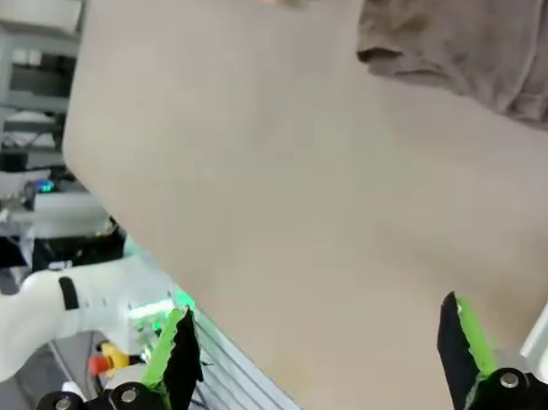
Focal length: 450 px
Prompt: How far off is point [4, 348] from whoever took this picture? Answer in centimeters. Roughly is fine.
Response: approximately 50 centimeters

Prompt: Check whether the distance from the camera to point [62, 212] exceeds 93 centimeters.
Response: yes

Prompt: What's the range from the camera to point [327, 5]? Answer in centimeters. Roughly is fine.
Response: approximately 36 centimeters

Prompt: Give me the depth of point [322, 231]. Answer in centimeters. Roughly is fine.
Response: approximately 37 centimeters

